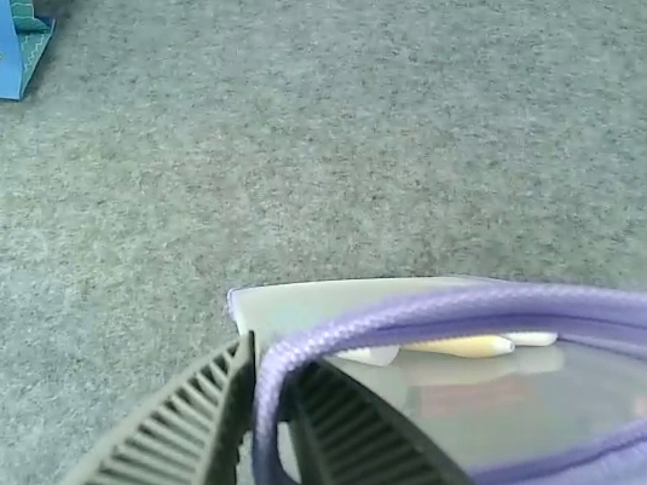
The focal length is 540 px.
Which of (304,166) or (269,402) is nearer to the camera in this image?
(269,402)

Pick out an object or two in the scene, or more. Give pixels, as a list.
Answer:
- pouch (520, 419)

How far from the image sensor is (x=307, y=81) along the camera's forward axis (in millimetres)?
389

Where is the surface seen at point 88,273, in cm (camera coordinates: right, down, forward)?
(-14.0, 1.9, 32.1)

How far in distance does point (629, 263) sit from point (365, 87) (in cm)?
20.0

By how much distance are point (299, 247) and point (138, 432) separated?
9.38 inches

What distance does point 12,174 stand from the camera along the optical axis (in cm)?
35.3

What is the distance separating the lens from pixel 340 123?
0.372m

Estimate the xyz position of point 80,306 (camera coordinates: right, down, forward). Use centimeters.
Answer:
(-14.1, 3.7, 31.1)

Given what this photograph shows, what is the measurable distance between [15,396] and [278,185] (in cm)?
19.3

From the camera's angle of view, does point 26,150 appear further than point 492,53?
No

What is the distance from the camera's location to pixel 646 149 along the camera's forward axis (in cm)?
36.0

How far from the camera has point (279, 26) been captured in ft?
1.356

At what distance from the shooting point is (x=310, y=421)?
0.335 feet

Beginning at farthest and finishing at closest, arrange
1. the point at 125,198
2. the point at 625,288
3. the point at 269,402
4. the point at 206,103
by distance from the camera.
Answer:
the point at 206,103 → the point at 125,198 → the point at 625,288 → the point at 269,402

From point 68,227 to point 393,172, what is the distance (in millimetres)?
208

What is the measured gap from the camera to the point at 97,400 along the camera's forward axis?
0.287 meters

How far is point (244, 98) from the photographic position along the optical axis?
0.382m
